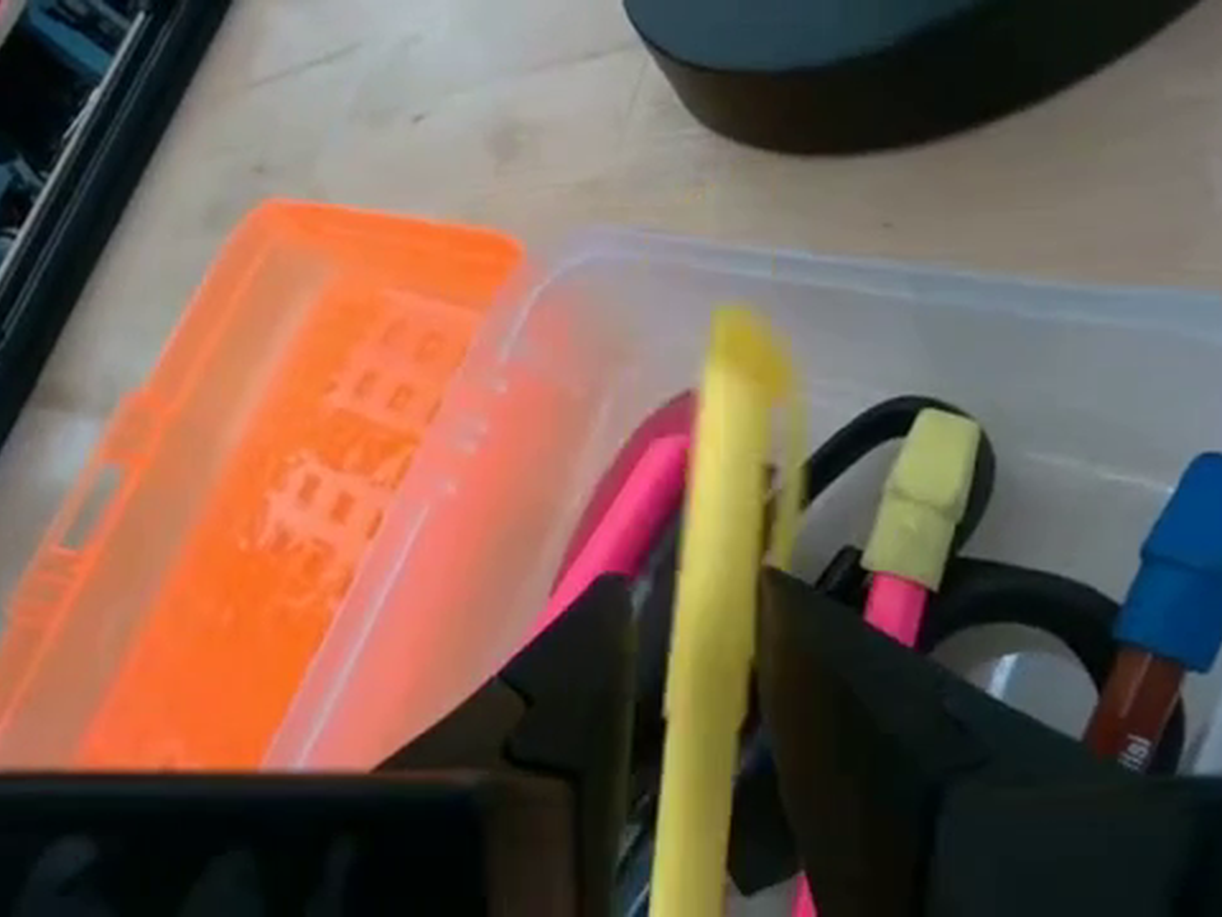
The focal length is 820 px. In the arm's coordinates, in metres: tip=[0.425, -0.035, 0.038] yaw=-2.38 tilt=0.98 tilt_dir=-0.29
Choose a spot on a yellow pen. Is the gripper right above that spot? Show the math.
Yellow pen: pixel (747, 383)
Going straight down, the gripper lands at: (709, 608)
Error right in the image ~ 0.009 m
Error up in the image ~ 0.031 m
Image right, in the arm's axes = (cos(yaw), sin(yaw)) = (cos(-2.38), sin(-2.38)) = (-0.724, -0.690)
Image up, in the arm's axes = (-sin(yaw), cos(yaw)) = (0.690, -0.724)
Move = error right * image right + error up * image up = 0.009 * (-0.724, -0.690) + 0.031 * (0.690, -0.724) = (0.015, -0.029) m
New position = tip + move = (0.425, -0.035) + (0.015, -0.029) = (0.440, -0.064) m
Length of the move = sqrt(0.015**2 + (-0.029)**2) = 0.033 m
Lined up (within 0.02 m)? 0.033 >= 0.02, so no
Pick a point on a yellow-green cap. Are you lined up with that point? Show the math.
Yellow-green cap: pixel (927, 482)
Going straight down, the gripper lands at: (709, 608)
Error right in the image ~ 0.028 m
Error up in the image ~ 0.018 m
Image right, in the arm's axes = (cos(yaw), sin(yaw)) = (cos(-2.38), sin(-2.38)) = (-0.724, -0.690)
Image up, in the arm's axes = (-sin(yaw), cos(yaw)) = (0.690, -0.724)
Move = error right * image right + error up * image up = 0.028 * (-0.724, -0.690) + 0.018 * (0.690, -0.724) = (-0.008, -0.032) m
New position = tip + move = (0.425, -0.035) + (-0.008, -0.032) = (0.417, -0.067) m
Length of the move = sqrt((-0.008)**2 + (-0.032)**2) = 0.033 m
Lined up (within 0.02 m)? 0.033 >= 0.02, so no
